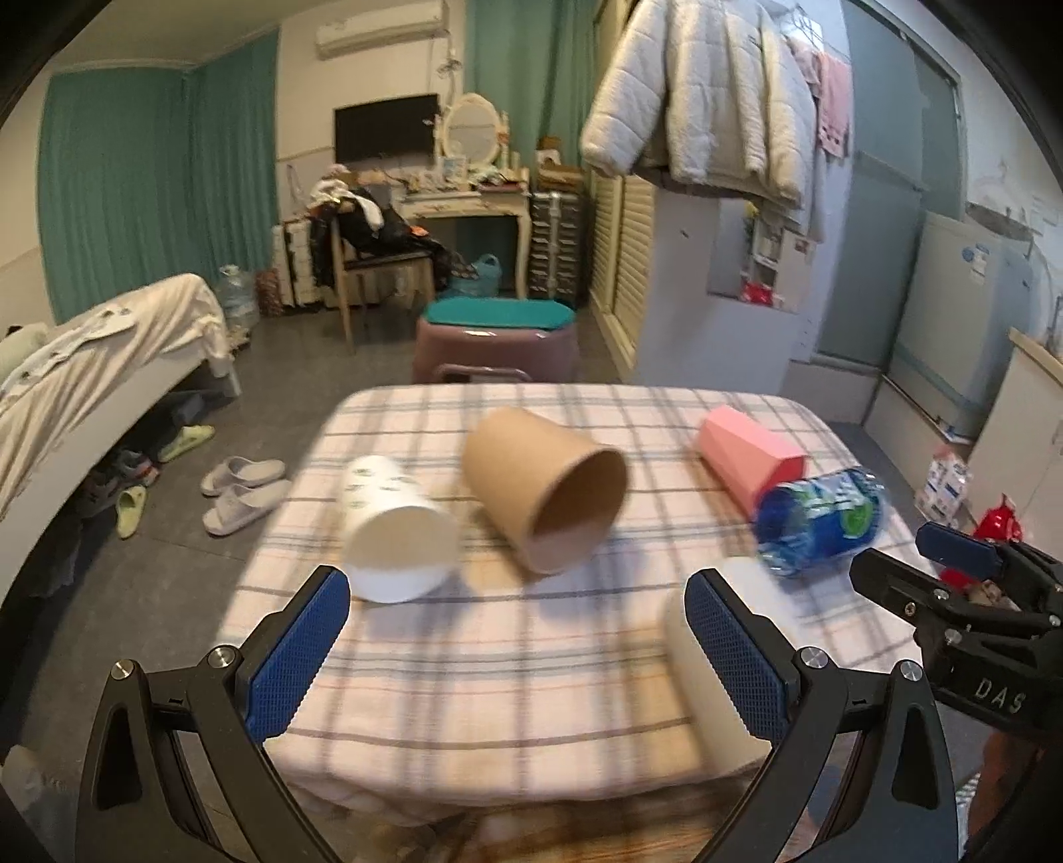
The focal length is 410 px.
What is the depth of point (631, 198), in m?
1.437
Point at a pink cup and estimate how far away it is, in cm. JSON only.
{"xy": [748, 459], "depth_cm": 28.0}
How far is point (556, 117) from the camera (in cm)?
190.5
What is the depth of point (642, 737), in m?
0.167
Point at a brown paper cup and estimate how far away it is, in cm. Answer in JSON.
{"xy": [545, 492], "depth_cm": 21.1}
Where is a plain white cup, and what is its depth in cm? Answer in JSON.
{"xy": [705, 691], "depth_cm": 16.1}
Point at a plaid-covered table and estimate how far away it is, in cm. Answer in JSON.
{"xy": [466, 664], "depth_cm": 20.4}
